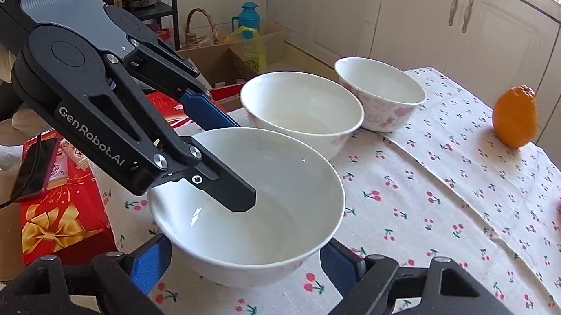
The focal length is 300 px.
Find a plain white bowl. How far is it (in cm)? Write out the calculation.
Position in the image: (307, 107)
Endpoints: (247, 82), (353, 131)
Span in pixels = √((353 − 247)² + (131 − 82)²) = 117 px
Actual span ≈ 11.1 cm
Depth = focal length × actual span ÷ span in pixels = 300 × 11.1 ÷ 117 = 28.5 cm
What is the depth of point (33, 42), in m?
0.092
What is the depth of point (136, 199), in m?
0.242
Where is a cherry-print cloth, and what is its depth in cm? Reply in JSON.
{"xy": [436, 186], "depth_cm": 27.0}
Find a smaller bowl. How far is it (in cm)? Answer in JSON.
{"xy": [389, 106], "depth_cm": 27.7}
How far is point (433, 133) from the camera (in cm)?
33.6
